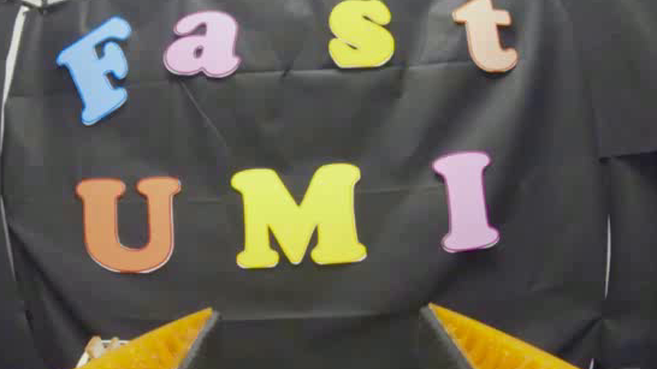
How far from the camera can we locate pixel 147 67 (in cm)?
98.2

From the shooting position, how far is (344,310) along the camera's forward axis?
98.2 centimetres

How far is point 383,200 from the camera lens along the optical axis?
1.020 meters

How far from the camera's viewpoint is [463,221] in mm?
1001

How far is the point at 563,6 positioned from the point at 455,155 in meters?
0.799

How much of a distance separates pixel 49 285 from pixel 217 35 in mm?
975

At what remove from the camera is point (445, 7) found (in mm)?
1076

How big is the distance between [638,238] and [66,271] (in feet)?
5.292

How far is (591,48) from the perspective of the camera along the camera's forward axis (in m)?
0.960

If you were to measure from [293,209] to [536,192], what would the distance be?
698 mm

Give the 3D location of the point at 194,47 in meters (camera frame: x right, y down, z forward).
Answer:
(-0.388, -0.449, 1.004)

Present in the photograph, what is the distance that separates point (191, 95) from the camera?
39.62 inches

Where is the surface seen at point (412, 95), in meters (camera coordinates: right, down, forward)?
(0.238, -0.282, 1.044)

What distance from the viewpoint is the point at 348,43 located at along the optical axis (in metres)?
1.047

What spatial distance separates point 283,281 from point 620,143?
3.500ft

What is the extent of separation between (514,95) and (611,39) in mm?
410

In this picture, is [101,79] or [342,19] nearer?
[101,79]

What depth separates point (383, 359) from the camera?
966mm

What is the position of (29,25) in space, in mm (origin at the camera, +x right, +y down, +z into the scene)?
(-972, -571, 861)
